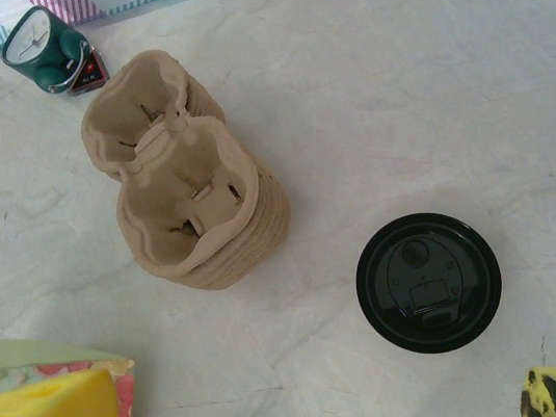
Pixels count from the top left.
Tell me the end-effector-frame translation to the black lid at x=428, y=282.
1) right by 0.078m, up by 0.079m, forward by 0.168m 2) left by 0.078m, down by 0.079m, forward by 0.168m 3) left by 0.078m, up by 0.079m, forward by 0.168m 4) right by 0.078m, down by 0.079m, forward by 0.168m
4
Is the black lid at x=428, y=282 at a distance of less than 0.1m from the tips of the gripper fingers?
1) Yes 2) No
2
